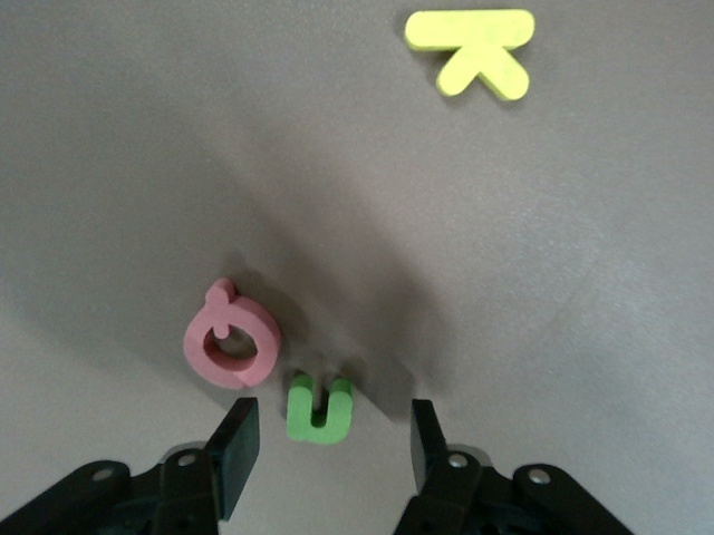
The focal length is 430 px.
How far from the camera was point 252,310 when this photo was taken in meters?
0.144

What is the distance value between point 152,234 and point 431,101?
0.323 ft

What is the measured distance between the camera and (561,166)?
13.1cm

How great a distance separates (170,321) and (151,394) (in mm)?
33

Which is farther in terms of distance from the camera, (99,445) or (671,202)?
(99,445)

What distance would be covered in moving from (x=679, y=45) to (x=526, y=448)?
0.468 feet

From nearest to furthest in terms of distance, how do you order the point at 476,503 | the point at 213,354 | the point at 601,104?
the point at 476,503
the point at 601,104
the point at 213,354

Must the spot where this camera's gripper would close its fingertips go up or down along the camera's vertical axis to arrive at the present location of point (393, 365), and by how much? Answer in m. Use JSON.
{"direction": "up", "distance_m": 0.029}

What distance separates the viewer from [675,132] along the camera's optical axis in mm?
127

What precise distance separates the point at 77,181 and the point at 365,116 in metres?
0.094

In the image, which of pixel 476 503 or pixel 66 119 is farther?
pixel 66 119

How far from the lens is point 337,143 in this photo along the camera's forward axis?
0.430 ft

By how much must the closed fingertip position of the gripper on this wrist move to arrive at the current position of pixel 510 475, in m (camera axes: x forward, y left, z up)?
(0.008, -0.071, -0.019)

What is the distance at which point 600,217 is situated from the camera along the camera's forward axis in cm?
13.6

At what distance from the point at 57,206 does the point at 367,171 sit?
4.03 inches

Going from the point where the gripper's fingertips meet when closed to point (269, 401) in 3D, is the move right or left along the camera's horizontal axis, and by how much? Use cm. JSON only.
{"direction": "left", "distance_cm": 2.4}

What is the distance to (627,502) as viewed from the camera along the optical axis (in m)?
0.176

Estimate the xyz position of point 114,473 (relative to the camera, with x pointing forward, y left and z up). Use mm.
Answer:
(106, 61, -50)

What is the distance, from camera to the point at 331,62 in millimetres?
124

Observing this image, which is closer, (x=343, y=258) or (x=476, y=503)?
(x=476, y=503)

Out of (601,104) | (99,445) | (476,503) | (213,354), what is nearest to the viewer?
(476,503)

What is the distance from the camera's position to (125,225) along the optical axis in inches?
5.59

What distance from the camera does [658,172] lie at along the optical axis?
0.430 feet

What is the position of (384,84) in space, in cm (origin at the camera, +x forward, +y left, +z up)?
(12.5, -0.7, 5.5)

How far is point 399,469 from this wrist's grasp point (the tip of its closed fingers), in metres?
0.033

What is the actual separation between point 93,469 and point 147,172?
86 mm

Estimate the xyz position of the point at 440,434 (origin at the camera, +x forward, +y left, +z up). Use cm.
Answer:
(13.1, -2.4, -4.9)
